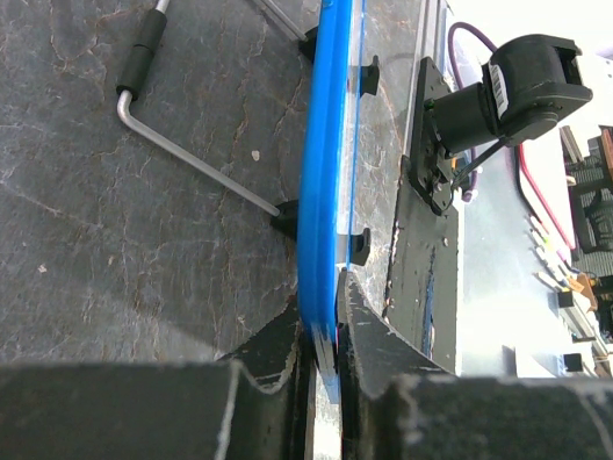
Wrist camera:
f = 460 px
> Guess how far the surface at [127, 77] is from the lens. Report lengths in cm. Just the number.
21
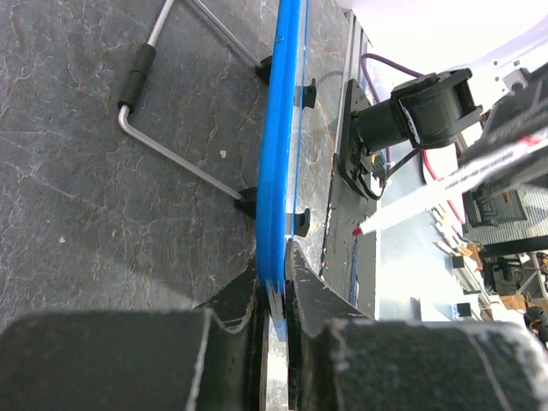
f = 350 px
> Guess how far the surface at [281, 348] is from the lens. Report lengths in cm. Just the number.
27
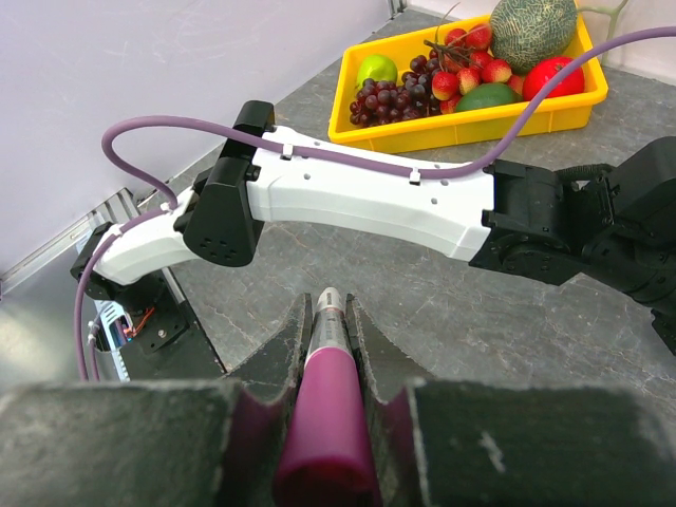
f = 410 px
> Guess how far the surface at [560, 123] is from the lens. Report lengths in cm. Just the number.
55
